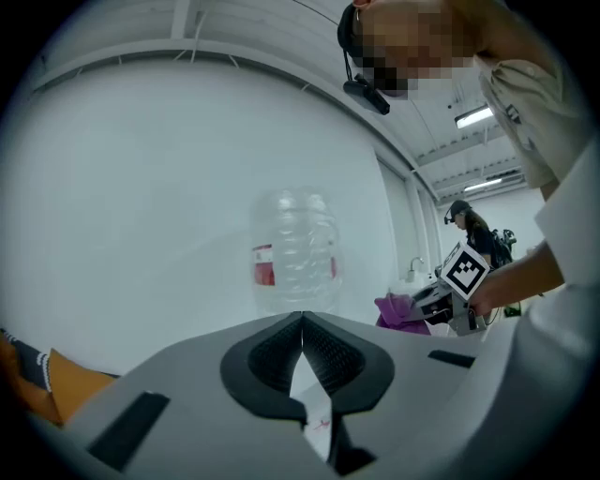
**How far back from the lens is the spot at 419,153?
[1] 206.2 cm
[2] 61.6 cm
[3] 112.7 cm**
1

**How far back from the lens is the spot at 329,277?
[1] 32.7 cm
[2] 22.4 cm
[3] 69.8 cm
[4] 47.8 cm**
1

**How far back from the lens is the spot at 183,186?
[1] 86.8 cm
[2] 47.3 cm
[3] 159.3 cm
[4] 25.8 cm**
2

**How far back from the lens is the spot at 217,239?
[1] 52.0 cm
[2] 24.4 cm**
1

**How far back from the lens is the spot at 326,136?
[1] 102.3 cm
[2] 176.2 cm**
1

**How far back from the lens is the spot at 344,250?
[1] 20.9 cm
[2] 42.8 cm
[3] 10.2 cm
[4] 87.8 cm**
4

